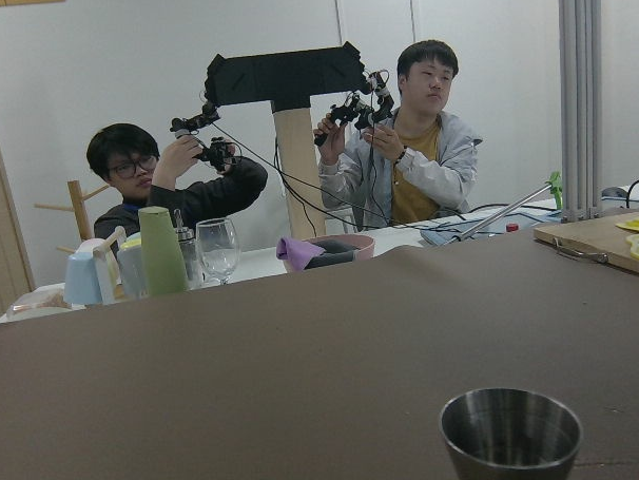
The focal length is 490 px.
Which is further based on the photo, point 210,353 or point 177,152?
point 177,152

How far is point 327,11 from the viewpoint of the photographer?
2.554 meters

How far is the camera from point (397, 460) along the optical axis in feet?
1.092

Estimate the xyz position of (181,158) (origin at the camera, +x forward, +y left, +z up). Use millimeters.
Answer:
(1367, 380, 225)

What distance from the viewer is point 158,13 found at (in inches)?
93.60

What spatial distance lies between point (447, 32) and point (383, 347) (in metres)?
2.636

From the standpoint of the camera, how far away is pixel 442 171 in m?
1.570

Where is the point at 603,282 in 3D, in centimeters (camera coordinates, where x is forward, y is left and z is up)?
(59.5, -34.9, -5.2)

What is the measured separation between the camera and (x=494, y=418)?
18.6 centimetres

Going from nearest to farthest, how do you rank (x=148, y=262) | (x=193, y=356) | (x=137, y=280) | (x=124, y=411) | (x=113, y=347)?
(x=124, y=411)
(x=193, y=356)
(x=113, y=347)
(x=148, y=262)
(x=137, y=280)

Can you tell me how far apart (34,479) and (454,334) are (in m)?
0.392

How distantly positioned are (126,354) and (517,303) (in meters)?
0.460

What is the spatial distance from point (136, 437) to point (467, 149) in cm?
147.3

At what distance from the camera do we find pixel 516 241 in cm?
82.4

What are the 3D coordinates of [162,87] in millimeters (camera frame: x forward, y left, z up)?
(2434, 769, 752)

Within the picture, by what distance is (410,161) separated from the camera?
154.2 cm

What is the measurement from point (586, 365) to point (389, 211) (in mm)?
1365

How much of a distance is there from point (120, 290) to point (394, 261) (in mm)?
498

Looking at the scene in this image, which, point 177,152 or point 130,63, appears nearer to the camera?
point 177,152

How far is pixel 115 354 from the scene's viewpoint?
576 millimetres

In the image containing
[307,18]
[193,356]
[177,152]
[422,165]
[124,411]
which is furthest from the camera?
[307,18]

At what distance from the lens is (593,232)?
75.0 centimetres

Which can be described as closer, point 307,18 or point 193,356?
point 193,356
